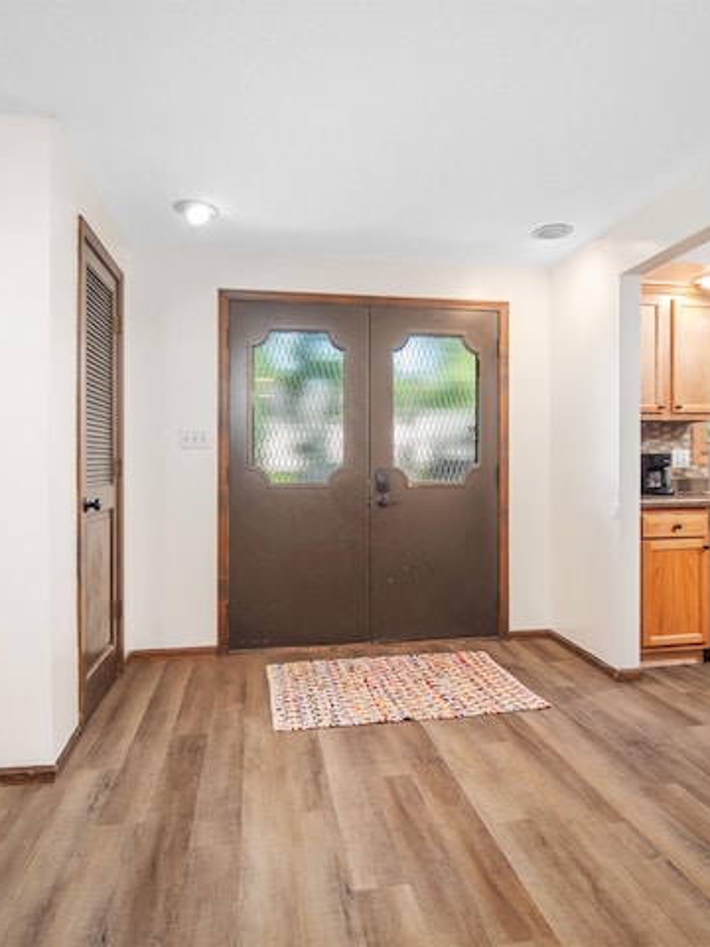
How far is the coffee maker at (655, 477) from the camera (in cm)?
376.2
